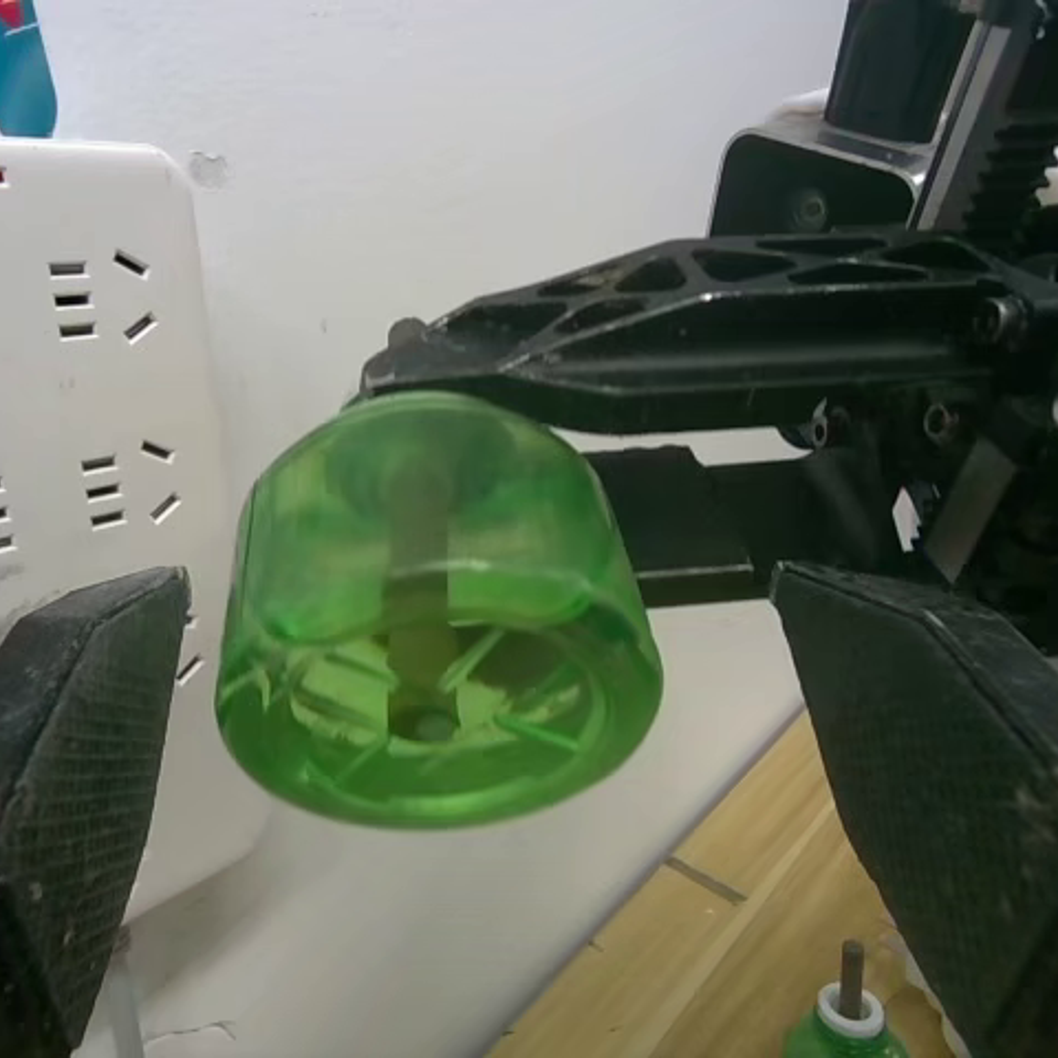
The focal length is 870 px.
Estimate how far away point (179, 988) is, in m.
0.269
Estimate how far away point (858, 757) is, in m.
0.084
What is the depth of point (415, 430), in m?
0.095
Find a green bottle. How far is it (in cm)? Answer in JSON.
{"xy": [439, 655], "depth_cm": 8.6}
